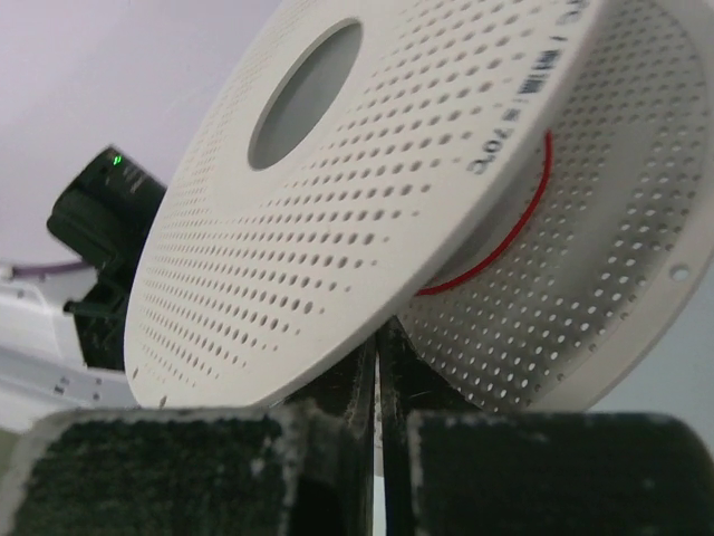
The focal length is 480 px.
Can you estimate how far the surface at column 552, row 95 is from the surface at column 594, row 340? Reply in plain English. Answer: approx 6.5 cm
How far back from the lens is the surface at column 552, row 95? Reply in plain English. Answer: It's roughly 6.8 cm from the lens.
Next: depth of the surface at column 151, row 67 minus depth of the surface at column 567, row 373. Reply in plain English. Answer: That's about 53.2 cm.
What is the distance between the camera and the surface at column 594, row 340? Reply in plain English. Answer: Roughly 11.0 cm.
